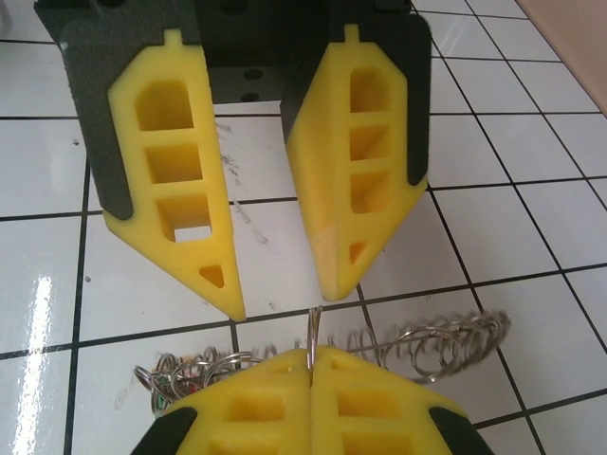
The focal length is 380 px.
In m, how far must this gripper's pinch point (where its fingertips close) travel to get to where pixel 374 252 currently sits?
0.03

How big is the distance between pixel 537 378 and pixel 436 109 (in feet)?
0.95

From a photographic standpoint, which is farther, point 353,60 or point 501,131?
point 501,131

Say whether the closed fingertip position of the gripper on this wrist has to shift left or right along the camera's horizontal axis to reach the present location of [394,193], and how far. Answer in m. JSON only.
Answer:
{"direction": "right", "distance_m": 0.021}

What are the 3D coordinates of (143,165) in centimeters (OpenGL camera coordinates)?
(-3.3, 1.4, -7.8)

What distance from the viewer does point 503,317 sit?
1.009 feet

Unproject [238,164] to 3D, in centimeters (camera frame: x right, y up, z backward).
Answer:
(-5.7, 5.9, -33.3)

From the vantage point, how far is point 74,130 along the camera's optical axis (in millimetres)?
317

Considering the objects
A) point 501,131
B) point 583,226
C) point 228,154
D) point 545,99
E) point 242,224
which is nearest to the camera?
point 242,224

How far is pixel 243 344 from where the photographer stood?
10.14 inches

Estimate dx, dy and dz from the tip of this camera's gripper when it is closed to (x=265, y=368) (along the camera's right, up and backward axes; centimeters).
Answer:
(-1.0, 0.5, 1.4)

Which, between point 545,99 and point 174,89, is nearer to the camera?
point 174,89

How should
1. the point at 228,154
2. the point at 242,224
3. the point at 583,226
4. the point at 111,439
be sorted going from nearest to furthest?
the point at 111,439
the point at 242,224
the point at 228,154
the point at 583,226

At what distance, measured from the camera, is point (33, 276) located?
0.831 ft

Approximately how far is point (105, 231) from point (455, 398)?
28.4cm

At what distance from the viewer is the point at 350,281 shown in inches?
3.75

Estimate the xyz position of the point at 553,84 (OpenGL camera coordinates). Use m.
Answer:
(0.335, 0.196, -0.496)

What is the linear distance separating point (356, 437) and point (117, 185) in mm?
65

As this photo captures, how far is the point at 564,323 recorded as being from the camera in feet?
1.03

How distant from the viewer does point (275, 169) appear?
337 mm

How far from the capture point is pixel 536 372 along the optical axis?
0.29m

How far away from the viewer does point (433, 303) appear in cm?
30.1

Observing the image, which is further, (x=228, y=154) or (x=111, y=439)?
(x=228, y=154)

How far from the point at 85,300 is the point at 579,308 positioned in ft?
1.31

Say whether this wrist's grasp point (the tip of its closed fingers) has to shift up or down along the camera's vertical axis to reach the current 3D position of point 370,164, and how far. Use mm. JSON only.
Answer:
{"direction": "up", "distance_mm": 51}

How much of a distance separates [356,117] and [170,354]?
21.5cm

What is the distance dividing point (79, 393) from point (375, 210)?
22.6 cm
